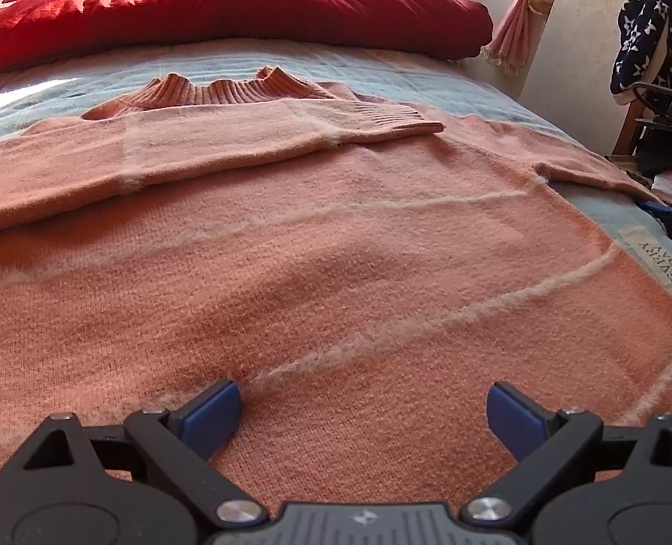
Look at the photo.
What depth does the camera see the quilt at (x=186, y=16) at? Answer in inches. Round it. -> 22
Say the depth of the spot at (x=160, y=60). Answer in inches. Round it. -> 19
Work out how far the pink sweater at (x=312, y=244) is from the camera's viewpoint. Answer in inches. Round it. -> 8
